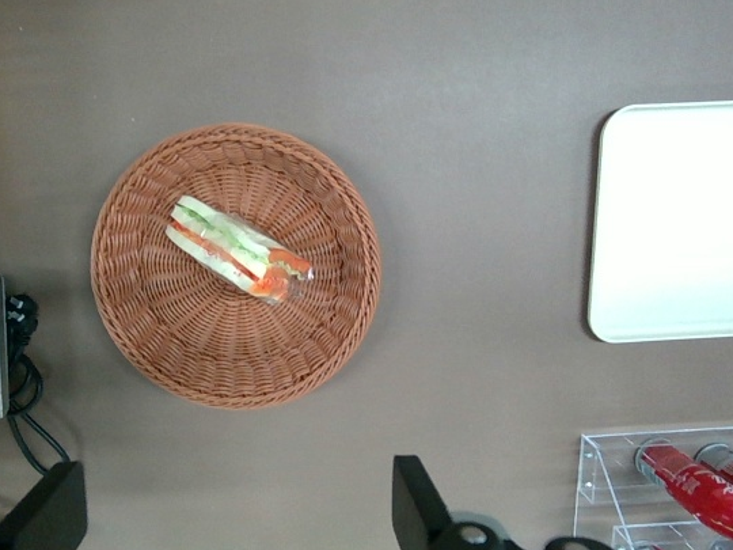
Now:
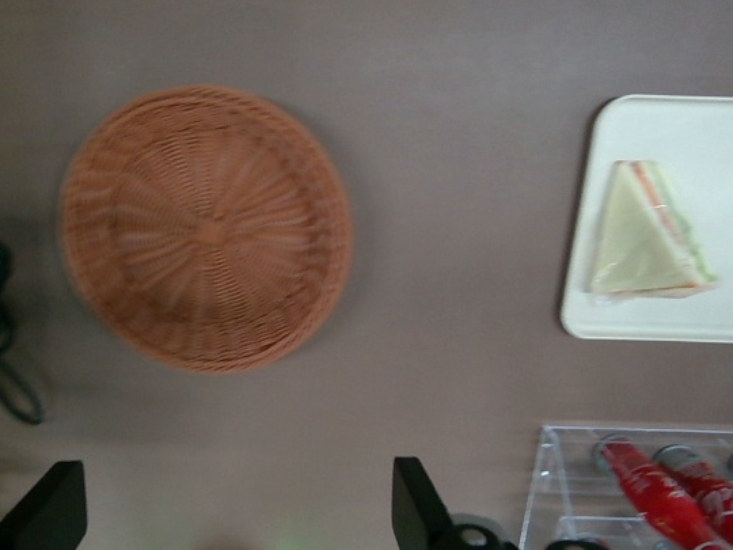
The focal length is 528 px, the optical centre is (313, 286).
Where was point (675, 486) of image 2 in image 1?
[725, 483]
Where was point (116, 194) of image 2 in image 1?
[142, 237]
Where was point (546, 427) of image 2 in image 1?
[585, 436]
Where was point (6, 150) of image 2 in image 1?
[30, 202]
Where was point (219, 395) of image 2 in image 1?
[254, 434]
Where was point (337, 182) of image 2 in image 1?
[363, 207]
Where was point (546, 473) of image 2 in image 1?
[589, 484]
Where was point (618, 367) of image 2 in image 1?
[648, 369]
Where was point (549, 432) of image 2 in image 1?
[588, 441]
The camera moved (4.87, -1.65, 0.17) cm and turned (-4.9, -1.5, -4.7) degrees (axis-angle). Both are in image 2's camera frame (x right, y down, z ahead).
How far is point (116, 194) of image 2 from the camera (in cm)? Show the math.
Same point in image 1: (142, 237)
Lens distortion: small
Without the rotation = (142, 237) rotated by (4.9, 1.5, 4.7) degrees = (162, 178)
Disparity in x = 162 - 116 = 46 px
Pixels from centre = 162 - 313 = -151 px
Depth = (focal length × move right - pixels from centre × move ahead) / disparity = (528 × 4.87 - (-151) × 0.17) / 46 = (2571.36 - (-25.67)) / 46 = 2597.03 / 46 = 56.5 cm
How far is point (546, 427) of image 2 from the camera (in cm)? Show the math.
Same point in image 1: (585, 436)
Lens distortion: small
Without the rotation = (585, 436) rotated by (4.9, 1.5, 4.7) degrees = (585, 412)
Disparity in x = 585 - 546 = 39 px
Pixels from centre = 585 - 313 = 272 px
Depth = (focal length × move right - pixels from centre × move ahead) / disparity = (528 × 4.87 - 272 × 0.17) / 39 = (2571.36 - 46.24) / 39 = 2525.12 / 39 = 64.7 cm
